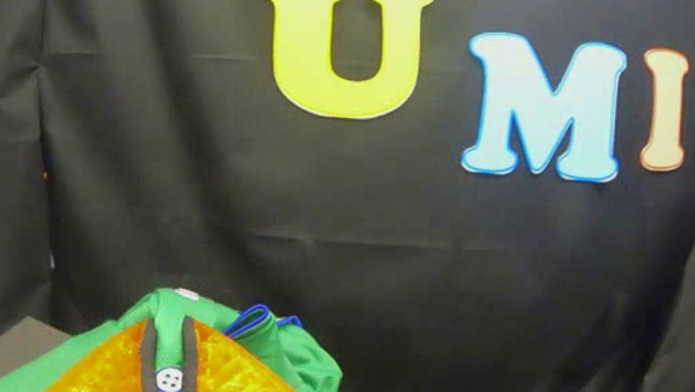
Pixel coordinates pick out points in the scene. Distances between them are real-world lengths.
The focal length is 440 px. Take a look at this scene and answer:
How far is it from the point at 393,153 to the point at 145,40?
1.848ft

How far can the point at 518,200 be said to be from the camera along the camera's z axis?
3.021ft

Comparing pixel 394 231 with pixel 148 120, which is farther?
pixel 394 231

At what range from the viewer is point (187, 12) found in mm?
756

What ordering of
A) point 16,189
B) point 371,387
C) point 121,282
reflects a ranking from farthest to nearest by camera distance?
1. point 371,387
2. point 121,282
3. point 16,189

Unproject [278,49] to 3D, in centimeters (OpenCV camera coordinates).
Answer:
(-12.2, -32.4, 81.3)

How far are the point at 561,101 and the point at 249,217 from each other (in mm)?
733

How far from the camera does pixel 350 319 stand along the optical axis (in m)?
1.010

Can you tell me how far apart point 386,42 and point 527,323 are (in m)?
0.822

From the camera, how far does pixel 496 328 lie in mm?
1022

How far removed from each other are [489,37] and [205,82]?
1.941 ft

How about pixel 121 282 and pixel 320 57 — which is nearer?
pixel 320 57

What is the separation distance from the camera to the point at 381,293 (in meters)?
0.987

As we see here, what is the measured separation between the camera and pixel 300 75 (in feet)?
2.741

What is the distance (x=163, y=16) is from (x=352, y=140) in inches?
18.61

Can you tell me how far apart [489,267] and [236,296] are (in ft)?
1.930

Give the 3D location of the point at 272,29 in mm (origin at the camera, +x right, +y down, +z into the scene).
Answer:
(-128, -368, 798)

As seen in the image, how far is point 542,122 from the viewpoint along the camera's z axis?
2.857 feet

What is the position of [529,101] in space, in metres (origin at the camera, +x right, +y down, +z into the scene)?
(0.395, -0.202, 0.859)

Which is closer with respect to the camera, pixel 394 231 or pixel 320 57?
pixel 320 57

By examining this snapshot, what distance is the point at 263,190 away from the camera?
0.908 m

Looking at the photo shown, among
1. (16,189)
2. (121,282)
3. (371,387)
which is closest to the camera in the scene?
(16,189)

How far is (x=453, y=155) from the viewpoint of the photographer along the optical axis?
0.897 meters
